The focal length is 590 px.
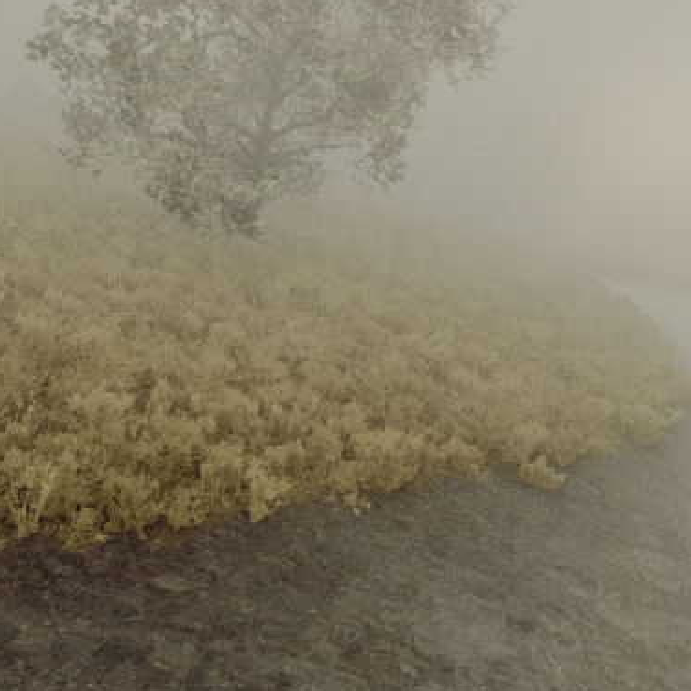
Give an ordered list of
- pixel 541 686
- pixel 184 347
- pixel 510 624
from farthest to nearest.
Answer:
1. pixel 184 347
2. pixel 510 624
3. pixel 541 686

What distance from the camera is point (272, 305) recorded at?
1233cm

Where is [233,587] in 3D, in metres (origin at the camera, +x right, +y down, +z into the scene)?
(-0.94, 2.01, 5.44)

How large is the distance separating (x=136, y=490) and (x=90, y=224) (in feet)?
35.3

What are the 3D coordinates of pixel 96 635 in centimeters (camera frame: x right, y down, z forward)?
(-179, 205, 471)

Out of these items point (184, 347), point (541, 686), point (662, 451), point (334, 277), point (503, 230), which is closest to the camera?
point (541, 686)

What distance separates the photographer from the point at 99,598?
5004 mm

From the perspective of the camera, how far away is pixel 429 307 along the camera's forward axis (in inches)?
622

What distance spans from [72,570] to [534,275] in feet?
79.7

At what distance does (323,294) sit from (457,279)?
23.8 feet

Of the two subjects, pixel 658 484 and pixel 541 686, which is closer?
pixel 541 686

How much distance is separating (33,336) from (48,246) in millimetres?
4552

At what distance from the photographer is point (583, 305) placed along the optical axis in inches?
828

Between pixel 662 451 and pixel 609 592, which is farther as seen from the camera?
pixel 662 451

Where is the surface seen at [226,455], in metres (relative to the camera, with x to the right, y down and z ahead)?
(-1.26, 1.12, 6.58)

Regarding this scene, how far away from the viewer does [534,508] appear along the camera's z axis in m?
7.90

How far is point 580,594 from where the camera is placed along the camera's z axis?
6517 millimetres

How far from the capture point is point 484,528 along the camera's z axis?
7.20m

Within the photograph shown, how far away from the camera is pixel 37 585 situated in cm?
496

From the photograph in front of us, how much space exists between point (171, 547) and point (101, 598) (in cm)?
77

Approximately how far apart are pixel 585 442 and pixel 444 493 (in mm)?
2879

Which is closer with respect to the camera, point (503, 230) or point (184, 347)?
point (184, 347)
